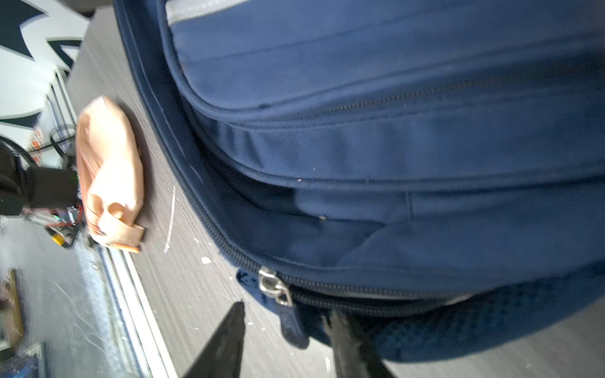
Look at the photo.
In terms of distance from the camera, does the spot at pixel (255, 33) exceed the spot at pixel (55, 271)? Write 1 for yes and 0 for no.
0
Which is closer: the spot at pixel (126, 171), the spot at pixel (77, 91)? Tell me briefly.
The spot at pixel (126, 171).
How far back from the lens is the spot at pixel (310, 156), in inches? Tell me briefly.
I'd say 4.0 inches.
